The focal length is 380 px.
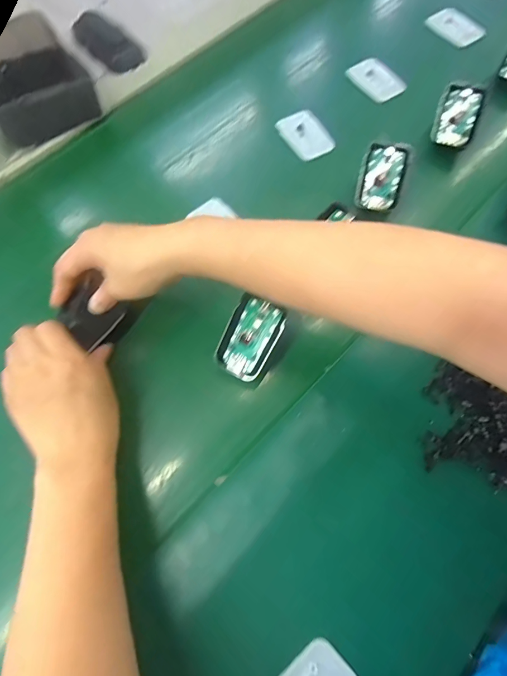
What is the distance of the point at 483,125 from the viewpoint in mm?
431

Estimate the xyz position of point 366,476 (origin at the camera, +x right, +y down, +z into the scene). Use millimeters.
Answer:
(94, 116, 316)

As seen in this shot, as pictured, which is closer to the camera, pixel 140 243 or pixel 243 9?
pixel 140 243

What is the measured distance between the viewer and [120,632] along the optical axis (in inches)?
8.98

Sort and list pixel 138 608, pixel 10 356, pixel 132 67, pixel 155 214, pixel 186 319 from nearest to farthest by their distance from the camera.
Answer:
pixel 138 608 < pixel 10 356 < pixel 186 319 < pixel 132 67 < pixel 155 214

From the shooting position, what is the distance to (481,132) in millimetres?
432

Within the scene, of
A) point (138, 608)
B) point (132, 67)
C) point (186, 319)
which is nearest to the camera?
point (138, 608)

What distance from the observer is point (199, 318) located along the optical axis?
0.38 metres

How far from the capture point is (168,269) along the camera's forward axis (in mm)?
274

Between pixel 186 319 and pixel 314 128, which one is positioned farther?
pixel 314 128

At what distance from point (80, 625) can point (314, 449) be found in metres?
0.20

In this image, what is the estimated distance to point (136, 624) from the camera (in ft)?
0.86

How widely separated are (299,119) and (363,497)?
0.41 metres

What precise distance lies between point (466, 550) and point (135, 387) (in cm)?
29.7

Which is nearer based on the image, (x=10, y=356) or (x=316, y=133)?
(x=10, y=356)

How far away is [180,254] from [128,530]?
0.21 meters

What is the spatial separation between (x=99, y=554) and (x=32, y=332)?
0.554 ft

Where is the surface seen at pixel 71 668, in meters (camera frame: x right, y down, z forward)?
(-0.096, 0.175, 0.199)

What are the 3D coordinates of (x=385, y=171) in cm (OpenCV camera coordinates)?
(13.4, -16.9, 39.1)

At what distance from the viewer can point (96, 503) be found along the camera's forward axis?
25.2 cm

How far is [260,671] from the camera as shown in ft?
0.85

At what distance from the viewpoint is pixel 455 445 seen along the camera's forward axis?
31.2 centimetres

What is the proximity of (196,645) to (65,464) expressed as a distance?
15.7 centimetres
